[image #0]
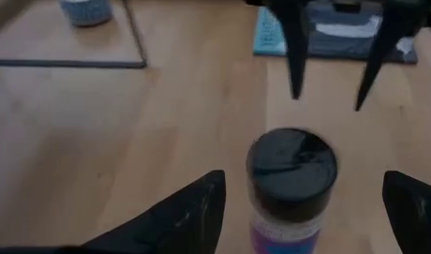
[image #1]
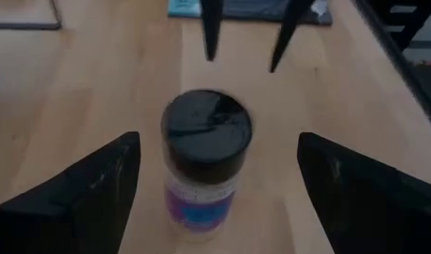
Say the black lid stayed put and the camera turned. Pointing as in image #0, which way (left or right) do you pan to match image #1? Right
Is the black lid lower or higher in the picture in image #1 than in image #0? Higher
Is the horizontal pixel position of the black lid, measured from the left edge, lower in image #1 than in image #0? Yes
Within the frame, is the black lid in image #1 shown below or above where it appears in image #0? Above
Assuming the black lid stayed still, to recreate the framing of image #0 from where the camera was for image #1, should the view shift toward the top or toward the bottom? Toward the top
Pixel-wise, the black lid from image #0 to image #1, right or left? Left
